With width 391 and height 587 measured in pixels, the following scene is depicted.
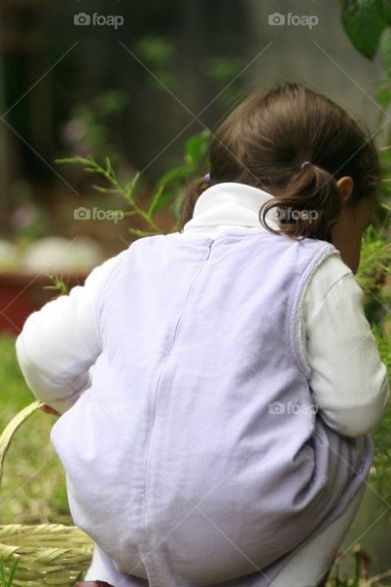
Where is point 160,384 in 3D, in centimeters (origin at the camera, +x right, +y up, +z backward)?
(-5, -12, -376)

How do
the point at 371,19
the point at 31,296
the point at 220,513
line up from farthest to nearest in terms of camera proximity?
the point at 31,296
the point at 371,19
the point at 220,513

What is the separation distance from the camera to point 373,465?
459 cm

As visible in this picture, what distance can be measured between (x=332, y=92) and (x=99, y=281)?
7824 millimetres

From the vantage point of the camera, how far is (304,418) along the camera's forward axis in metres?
3.79

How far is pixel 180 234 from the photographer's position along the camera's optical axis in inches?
160

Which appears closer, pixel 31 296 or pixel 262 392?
pixel 262 392

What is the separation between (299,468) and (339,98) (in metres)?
7.31

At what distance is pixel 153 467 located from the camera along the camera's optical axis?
12.2 feet

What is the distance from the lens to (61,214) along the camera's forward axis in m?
16.3

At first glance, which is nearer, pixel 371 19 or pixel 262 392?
pixel 262 392

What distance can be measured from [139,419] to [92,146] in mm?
7037

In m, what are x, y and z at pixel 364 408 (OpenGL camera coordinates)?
(0.23, -0.16, -3.78)

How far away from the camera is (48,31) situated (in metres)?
15.8

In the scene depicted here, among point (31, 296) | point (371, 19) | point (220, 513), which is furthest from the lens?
point (31, 296)

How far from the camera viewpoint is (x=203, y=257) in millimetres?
3947

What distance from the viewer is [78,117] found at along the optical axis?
1381 centimetres

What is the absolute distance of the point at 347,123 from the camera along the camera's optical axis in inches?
162

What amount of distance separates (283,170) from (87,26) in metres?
12.3

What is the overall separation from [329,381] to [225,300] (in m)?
0.18

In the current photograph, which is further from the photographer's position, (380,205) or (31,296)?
(31,296)

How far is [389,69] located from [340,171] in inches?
30.3

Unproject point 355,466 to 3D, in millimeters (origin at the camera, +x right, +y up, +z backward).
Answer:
(229, -247, -3990)
